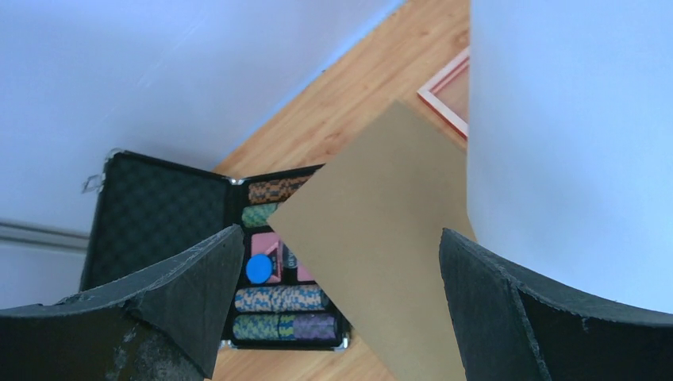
the camera and the surface at (498, 258) less than 0.07 meters apart? Yes or no?
no
The surface at (495, 345) from the surface at (394, 132), distance?
0.504 meters
Along the viewing direction, how far away is the surface at (221, 246)?
0.122 meters
Looking at this photo, is the surface at (394, 132) or the surface at (495, 345) farther from where the picture was taken?
the surface at (394, 132)
